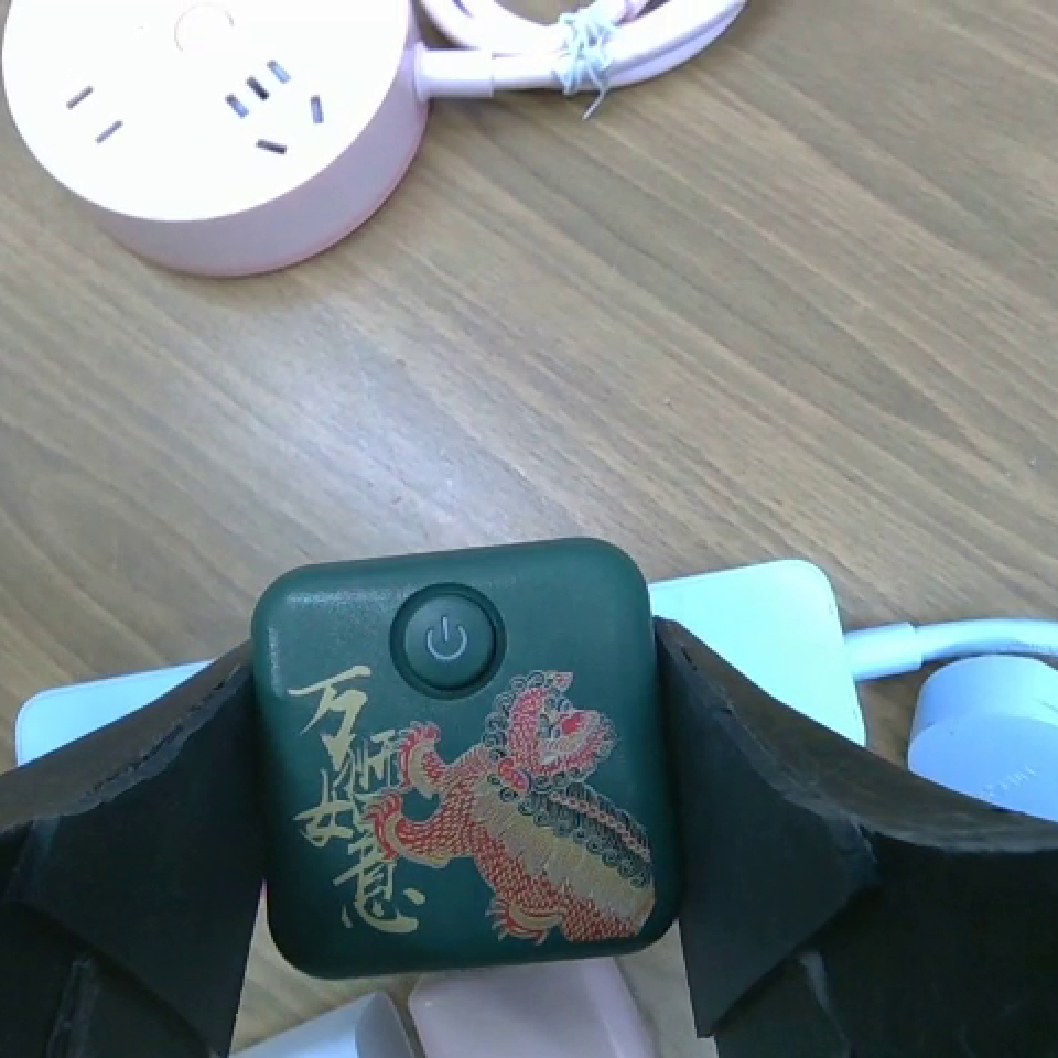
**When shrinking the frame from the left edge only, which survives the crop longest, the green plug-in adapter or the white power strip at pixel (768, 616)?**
the white power strip

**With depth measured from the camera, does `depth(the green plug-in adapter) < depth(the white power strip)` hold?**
yes

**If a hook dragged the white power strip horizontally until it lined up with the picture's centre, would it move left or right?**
left

